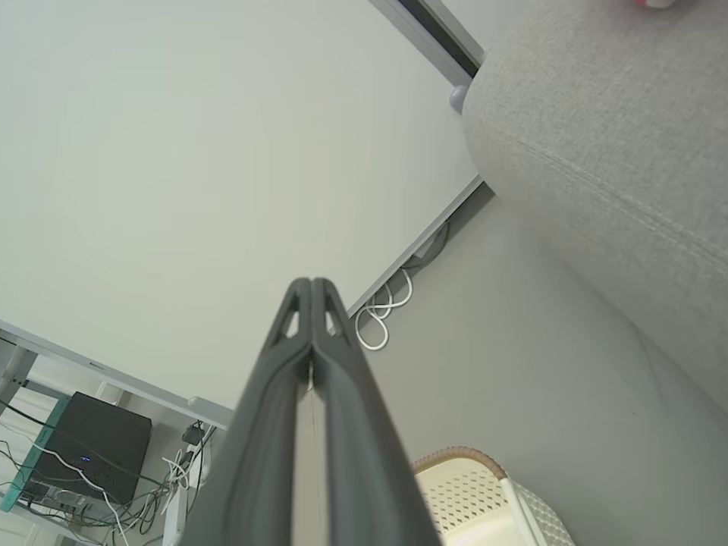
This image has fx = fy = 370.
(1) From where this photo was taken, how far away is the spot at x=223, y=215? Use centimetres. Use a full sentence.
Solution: The spot at x=223, y=215 sits 71.8 centimetres from the camera.
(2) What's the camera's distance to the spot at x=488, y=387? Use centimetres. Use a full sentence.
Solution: Measured from the camera, the spot at x=488, y=387 is 63.0 centimetres away.
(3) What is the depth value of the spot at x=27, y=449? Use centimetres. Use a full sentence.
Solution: From the viewpoint of this photo, the spot at x=27, y=449 is 140.1 centimetres away.
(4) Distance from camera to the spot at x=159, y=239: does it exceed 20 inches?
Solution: Yes
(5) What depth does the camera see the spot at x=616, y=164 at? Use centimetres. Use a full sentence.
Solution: The camera sees the spot at x=616, y=164 at a depth of 23.7 centimetres.
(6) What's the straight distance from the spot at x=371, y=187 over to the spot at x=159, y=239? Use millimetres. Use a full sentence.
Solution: In the real scene, the spot at x=371, y=187 and the spot at x=159, y=239 are separated by 447 millimetres, point to point.
